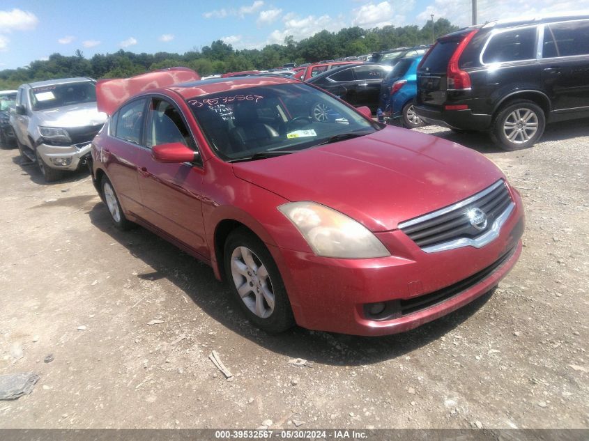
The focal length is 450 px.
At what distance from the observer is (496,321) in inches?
112

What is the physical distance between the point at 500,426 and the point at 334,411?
78cm

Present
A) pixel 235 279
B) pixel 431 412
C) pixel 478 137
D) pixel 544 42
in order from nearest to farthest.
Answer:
pixel 431 412 → pixel 235 279 → pixel 544 42 → pixel 478 137

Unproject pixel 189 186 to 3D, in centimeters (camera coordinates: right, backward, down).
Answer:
(-78, -337, -25)

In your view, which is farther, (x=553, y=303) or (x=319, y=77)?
(x=319, y=77)

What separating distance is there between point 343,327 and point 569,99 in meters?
5.99

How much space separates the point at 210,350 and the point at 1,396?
1288 millimetres

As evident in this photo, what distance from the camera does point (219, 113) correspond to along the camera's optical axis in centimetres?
354

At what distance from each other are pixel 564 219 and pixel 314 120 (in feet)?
8.19

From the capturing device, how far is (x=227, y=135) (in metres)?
3.38

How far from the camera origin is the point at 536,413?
7.04 ft

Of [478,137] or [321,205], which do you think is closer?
[321,205]

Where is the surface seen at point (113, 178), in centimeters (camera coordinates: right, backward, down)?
(-198, -497, -47)

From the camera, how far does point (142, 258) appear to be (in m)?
4.64

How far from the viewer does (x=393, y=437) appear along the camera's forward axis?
6.96 feet

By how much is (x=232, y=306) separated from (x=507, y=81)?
17.2 ft

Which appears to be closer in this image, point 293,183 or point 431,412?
point 431,412

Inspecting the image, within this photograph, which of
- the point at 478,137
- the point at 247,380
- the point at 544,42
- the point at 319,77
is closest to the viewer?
the point at 247,380

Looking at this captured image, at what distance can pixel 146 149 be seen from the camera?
4164mm

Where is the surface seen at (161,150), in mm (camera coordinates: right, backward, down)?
(-954, -3240, -504)

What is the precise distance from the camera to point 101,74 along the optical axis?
74.3 m

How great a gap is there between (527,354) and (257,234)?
167 centimetres

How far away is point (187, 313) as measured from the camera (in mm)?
3430
